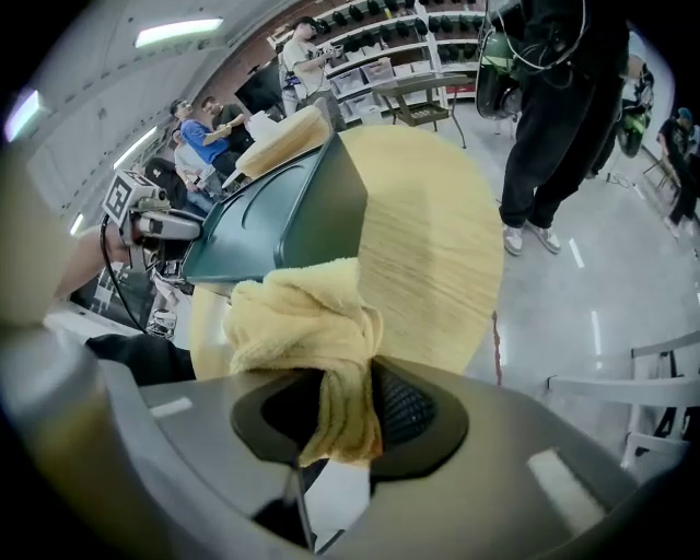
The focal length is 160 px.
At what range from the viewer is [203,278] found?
0.486 ft

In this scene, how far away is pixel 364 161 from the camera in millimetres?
236

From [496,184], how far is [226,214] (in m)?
1.558

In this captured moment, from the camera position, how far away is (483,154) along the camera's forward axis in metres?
1.049

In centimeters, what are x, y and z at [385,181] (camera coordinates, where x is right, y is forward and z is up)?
(4.3, 19.7, 12.0)

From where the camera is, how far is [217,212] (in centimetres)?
21.7

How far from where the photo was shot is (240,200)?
0.185 meters

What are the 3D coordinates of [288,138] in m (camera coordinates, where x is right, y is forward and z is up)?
(-0.118, 0.239, 0.245)

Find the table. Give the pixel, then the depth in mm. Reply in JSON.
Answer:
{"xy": [432, 219], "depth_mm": 150}

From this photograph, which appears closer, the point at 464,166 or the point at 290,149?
the point at 464,166

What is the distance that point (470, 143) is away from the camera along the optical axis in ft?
3.805

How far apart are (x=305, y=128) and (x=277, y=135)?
0.064 metres

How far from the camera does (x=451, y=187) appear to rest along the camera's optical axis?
0.153 meters

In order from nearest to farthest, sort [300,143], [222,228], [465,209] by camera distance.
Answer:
1. [465,209]
2. [222,228]
3. [300,143]

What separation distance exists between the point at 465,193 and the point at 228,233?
26.5 cm

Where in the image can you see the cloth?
(302, 318)

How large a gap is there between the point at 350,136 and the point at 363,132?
1.27 inches

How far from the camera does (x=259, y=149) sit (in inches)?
10.09
